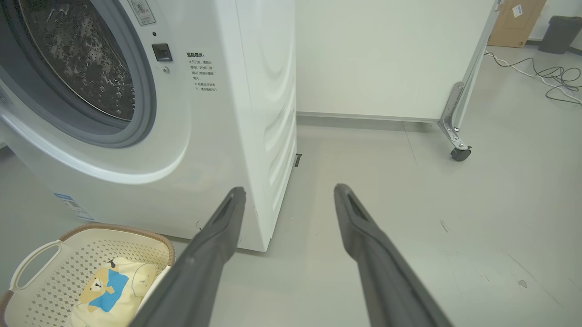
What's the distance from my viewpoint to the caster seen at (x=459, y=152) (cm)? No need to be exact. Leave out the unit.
81
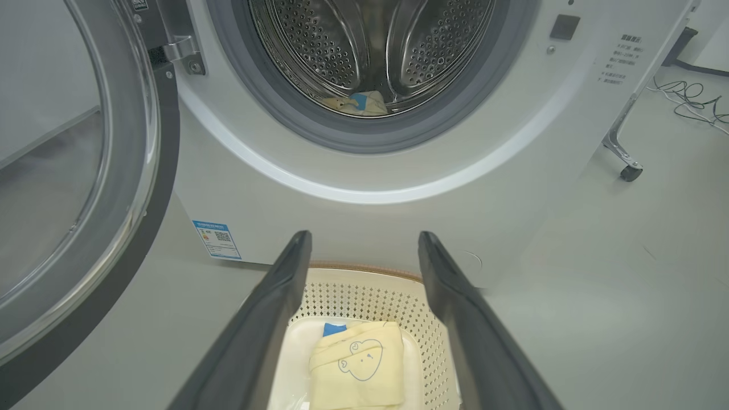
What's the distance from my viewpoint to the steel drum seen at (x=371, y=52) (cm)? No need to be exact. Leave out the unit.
33
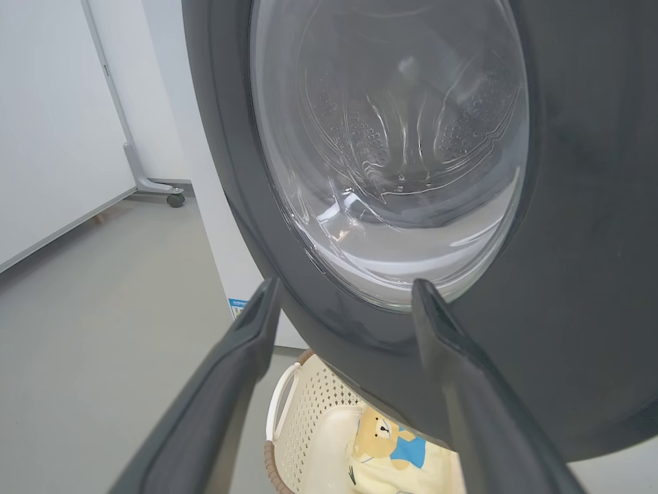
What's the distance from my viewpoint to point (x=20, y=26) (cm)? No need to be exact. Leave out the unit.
85
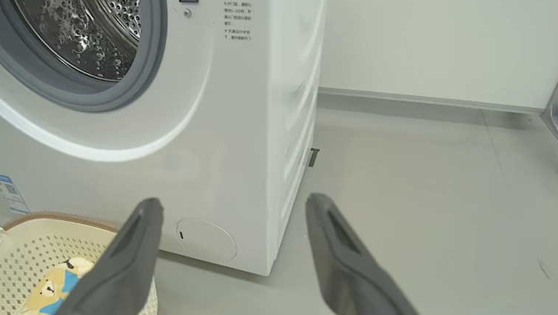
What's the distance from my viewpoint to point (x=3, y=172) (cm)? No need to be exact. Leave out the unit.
65
